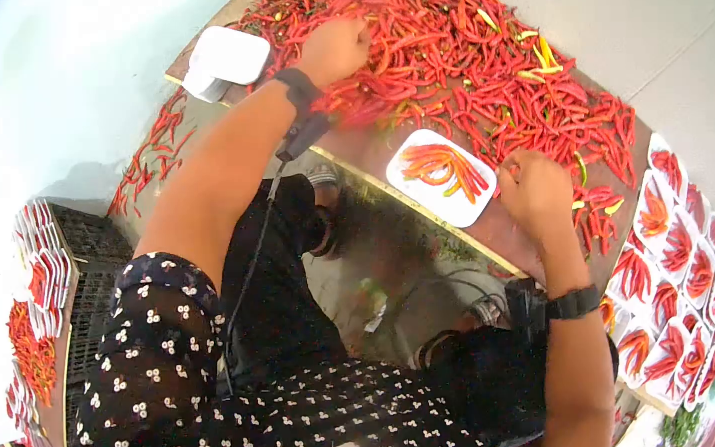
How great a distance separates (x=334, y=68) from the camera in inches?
12.36

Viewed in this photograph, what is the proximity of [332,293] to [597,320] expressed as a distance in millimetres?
553

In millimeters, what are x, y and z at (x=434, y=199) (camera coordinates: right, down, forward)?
(102, -33, 402)

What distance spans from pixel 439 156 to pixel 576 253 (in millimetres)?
217

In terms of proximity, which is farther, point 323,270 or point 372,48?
point 323,270

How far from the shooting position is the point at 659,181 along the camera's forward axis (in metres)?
0.33

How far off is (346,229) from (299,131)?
395mm

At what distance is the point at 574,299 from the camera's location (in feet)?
0.76

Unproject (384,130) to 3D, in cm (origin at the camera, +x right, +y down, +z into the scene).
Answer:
(3.7, -13.5, 42.7)

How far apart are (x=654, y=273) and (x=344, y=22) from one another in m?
0.60

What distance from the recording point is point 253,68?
0.47 metres

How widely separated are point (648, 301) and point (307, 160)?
0.79 metres

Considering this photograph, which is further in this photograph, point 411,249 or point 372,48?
point 411,249

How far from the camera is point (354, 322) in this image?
2.180ft

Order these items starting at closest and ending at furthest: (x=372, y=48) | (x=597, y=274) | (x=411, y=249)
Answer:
1. (x=597, y=274)
2. (x=372, y=48)
3. (x=411, y=249)

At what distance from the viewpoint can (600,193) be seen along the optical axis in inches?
13.89

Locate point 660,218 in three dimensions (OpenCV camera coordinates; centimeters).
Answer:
(51.8, -3.1, 33.6)

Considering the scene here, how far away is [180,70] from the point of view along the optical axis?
0.56m

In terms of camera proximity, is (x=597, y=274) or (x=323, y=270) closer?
(x=597, y=274)

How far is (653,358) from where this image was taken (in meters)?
0.31

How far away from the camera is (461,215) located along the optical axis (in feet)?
1.29

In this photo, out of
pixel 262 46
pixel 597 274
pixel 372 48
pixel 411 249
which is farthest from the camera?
pixel 411 249

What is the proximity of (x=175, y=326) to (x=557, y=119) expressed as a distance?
51.6 centimetres
